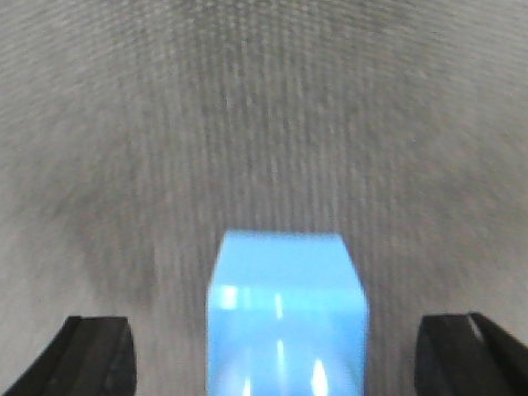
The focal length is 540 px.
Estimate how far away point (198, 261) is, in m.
0.136
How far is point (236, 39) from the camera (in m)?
0.122
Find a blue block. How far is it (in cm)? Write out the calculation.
Location: (288, 304)
Opposite edges: (208, 360), (364, 360)
Apparent span = 364 − 208 = 156 px
True span ≈ 2.9 cm
Depth = focal length × true span ÷ apparent span = 540 × 2.9 ÷ 156 = 10.0 cm
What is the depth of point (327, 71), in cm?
12.4
